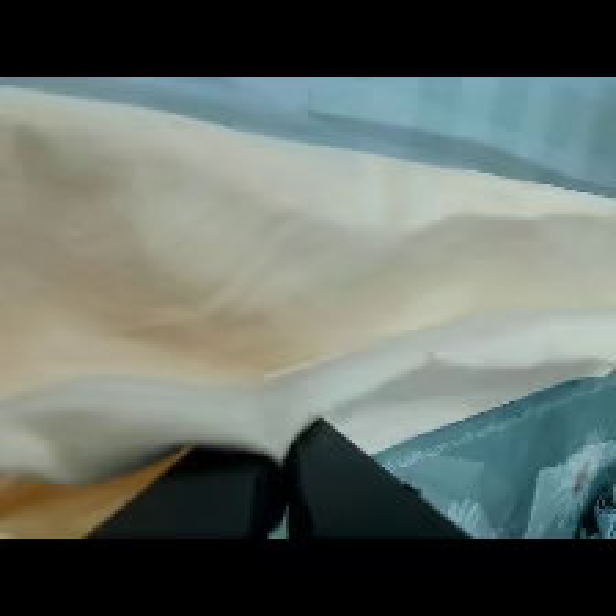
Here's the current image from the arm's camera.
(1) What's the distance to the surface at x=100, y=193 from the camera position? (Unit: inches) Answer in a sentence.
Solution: It's roughly 8.9 in from the lens.
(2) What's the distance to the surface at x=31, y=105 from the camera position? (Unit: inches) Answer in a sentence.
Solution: It's roughly 7.9 in from the lens.
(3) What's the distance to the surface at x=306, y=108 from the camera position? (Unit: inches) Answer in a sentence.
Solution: It's roughly 10.9 in from the lens.
